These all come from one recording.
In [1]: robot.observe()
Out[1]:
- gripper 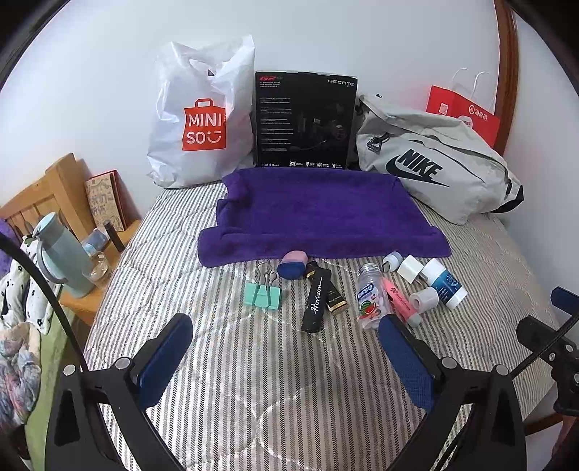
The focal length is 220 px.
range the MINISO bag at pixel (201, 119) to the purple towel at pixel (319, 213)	28 centimeters
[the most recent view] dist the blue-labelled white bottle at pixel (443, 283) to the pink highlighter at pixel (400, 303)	7 centimeters
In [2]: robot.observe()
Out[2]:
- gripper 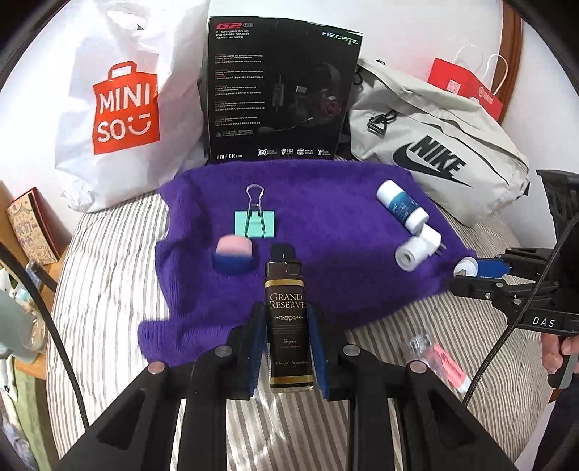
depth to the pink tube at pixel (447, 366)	15 centimeters
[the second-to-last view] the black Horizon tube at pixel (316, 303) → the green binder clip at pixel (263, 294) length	6 centimeters
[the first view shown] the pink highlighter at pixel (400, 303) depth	24 centimeters
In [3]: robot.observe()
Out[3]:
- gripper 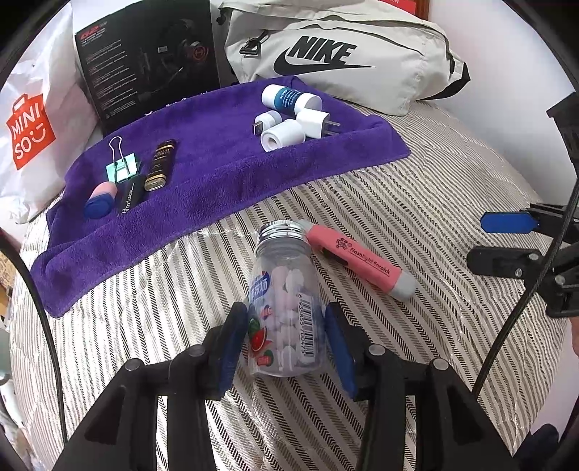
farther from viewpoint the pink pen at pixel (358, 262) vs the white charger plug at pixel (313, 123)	The white charger plug
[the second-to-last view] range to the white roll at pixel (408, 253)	21 centimeters
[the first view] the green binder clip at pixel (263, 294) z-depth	25 centimeters
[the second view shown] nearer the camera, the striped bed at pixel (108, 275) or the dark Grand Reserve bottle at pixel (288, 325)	The dark Grand Reserve bottle
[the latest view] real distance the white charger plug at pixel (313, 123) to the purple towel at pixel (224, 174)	12 centimeters
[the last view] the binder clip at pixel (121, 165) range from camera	18 centimeters
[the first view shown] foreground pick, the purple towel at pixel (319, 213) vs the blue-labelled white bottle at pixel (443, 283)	The blue-labelled white bottle
